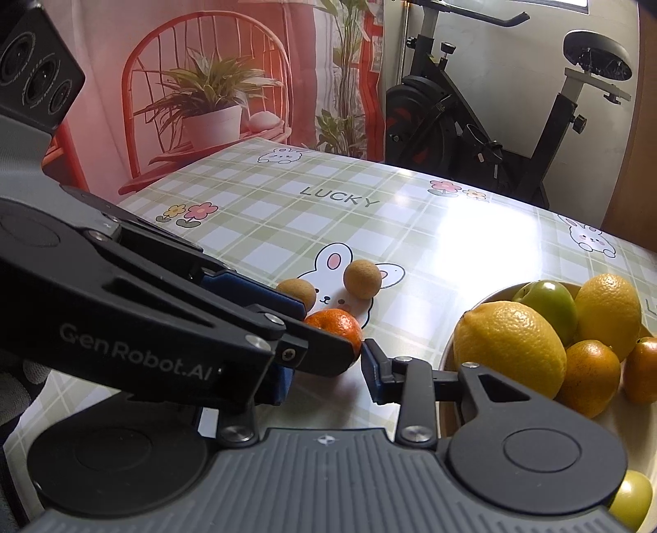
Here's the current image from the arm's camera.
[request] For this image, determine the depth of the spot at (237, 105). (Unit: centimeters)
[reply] Roughly 61.5 cm from the viewpoint.
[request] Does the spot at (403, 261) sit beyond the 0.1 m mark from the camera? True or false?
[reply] true
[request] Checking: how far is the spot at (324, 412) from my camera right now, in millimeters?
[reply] Depth: 153 mm.
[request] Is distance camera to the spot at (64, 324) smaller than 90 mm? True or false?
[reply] true
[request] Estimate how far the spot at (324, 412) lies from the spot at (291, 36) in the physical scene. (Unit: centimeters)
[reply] Roughly 80.5 cm in a straight line.
